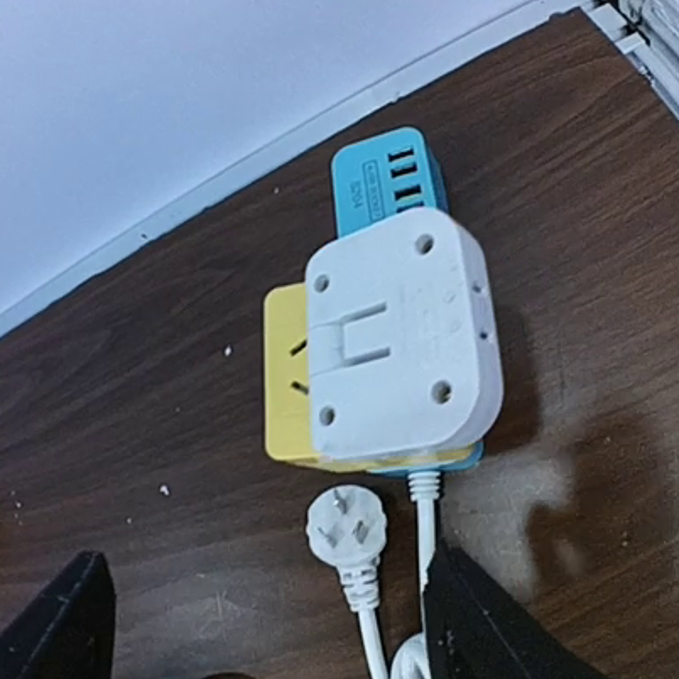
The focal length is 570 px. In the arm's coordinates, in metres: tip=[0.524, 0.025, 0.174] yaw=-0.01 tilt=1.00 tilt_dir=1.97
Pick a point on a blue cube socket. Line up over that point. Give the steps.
Blue cube socket: pixel (384, 174)
Going straight down, the gripper lands at: (467, 549)
Offset right in the picture ≈ -0.008 m
Offset up in the picture ≈ 0.168 m
Picture right, in the arm's axes = (cos(yaw), sin(yaw)) = (cos(-0.01), sin(-0.01)) = (1.000, -0.010)
Picture up, in the arm's axes = (-sin(yaw), cos(yaw)) = (0.010, 1.000)
Move = offset right * picture right + offset up * picture up = -0.008 * (1.000, -0.010) + 0.168 * (0.010, 1.000) = (-0.006, 0.168) m
Goal = tip + move = (0.524, 0.025) + (-0.006, 0.168) = (0.518, 0.193) m
Distance to move = sqrt((-0.006)^2 + 0.168^2) = 0.168 m
Lined up already (within 0.02 m)? 0.168 >= 0.02, so no
